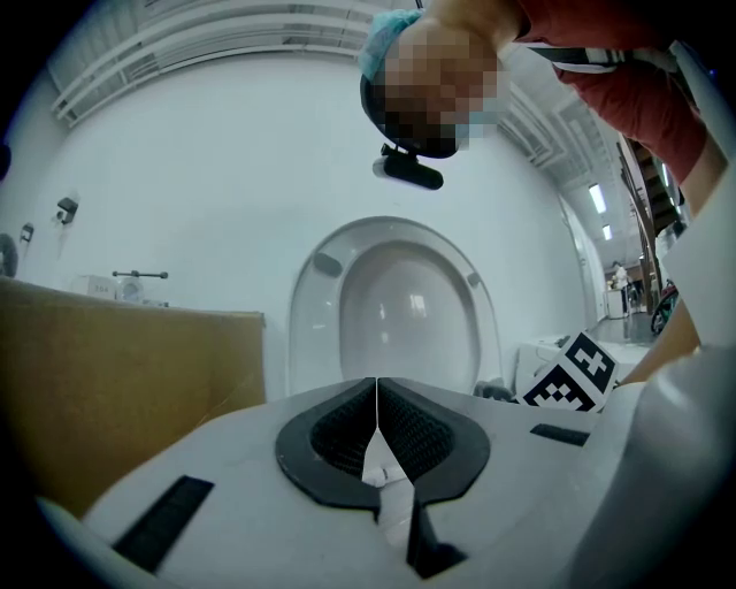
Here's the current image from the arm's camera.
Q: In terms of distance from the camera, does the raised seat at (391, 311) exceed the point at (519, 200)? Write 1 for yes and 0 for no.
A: 0
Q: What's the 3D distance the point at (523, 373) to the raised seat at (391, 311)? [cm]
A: The point at (523, 373) and the raised seat at (391, 311) sit about 74.3 centimeters from each other.
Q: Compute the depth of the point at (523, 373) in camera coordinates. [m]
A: Relative to the camera, the point at (523, 373) sits at a depth of 0.553 meters.
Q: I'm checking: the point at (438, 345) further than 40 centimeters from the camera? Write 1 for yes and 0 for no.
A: 0
